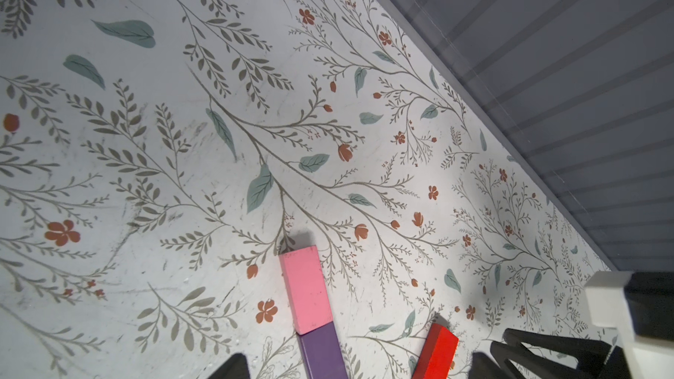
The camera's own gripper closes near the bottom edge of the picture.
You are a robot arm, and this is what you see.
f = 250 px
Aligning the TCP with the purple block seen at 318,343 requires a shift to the left.
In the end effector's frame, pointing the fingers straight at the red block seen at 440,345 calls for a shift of 84 mm right and 128 mm down.
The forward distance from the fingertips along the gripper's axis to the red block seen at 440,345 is 110 mm.
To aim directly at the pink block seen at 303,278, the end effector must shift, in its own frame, down.
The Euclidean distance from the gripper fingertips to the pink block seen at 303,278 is 109 mm.
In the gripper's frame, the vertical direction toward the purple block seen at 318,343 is down.
